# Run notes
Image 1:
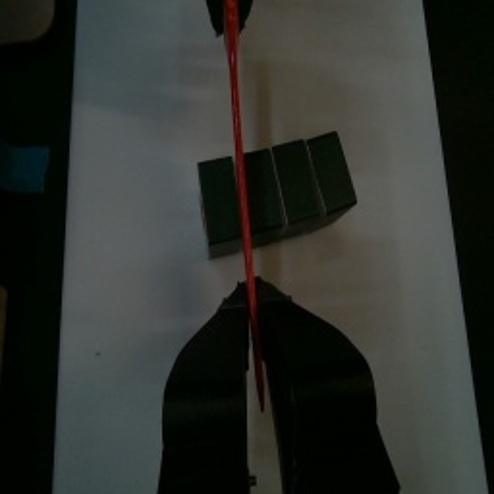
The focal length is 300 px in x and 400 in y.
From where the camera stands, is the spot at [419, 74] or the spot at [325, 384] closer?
The spot at [325, 384] is in front.
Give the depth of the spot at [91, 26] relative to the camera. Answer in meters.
About 0.205 m.
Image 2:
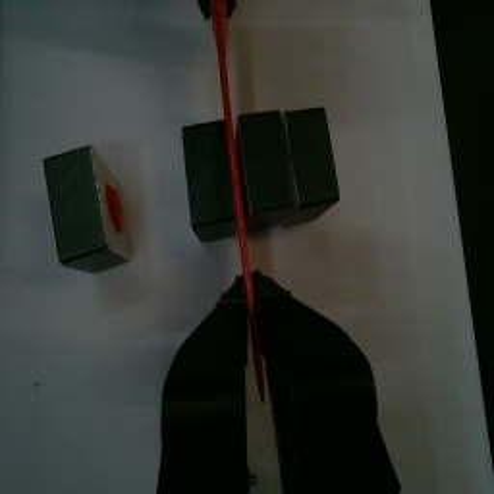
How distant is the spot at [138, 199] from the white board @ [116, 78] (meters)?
They're about 0.053 m apart.
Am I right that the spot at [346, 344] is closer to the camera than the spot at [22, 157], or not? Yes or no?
yes
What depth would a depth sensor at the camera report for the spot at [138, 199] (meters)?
About 0.158 m from the camera.
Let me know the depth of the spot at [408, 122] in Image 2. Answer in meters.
The spot at [408, 122] in Image 2 sits about 0.178 m away.
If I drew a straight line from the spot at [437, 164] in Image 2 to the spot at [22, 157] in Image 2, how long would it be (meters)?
Around 0.233 m, point to point.
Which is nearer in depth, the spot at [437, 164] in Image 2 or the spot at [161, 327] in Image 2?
It's the spot at [161, 327] in Image 2.
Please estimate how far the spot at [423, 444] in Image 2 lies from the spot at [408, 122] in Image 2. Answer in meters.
Close to 0.138 m.
